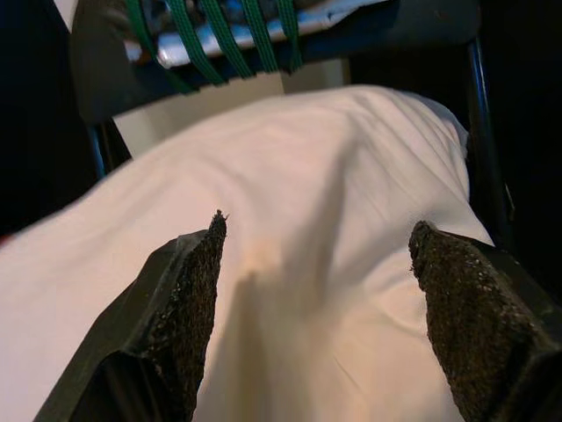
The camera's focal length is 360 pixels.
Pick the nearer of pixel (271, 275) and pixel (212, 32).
pixel (271, 275)

